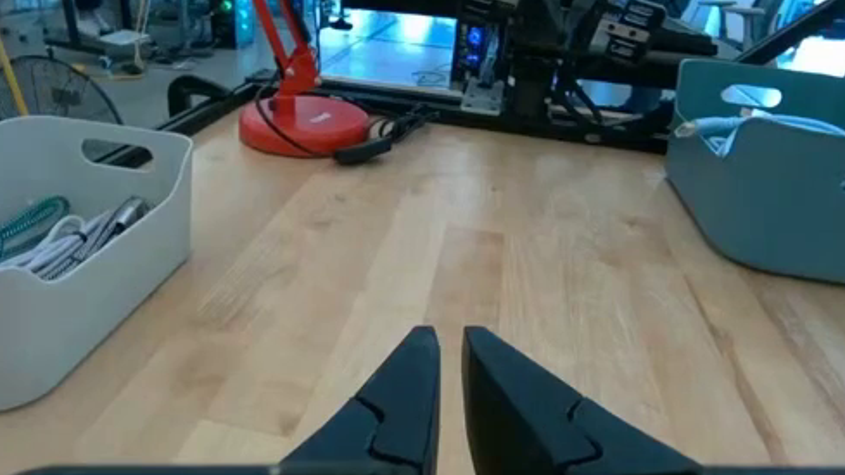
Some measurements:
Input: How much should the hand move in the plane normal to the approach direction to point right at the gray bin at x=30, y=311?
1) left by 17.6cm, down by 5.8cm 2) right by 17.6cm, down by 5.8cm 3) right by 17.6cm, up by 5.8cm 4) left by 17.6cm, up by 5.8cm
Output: 1
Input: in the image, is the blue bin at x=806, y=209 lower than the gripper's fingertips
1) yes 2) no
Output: 2
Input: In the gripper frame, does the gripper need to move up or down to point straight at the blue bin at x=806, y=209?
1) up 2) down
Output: 2
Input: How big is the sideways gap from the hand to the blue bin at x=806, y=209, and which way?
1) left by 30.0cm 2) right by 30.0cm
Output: 2
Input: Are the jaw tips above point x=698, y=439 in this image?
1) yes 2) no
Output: 1
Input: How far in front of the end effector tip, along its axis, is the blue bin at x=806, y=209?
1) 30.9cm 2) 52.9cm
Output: 1
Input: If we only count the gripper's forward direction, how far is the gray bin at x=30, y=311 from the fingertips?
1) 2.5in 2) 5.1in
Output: 2
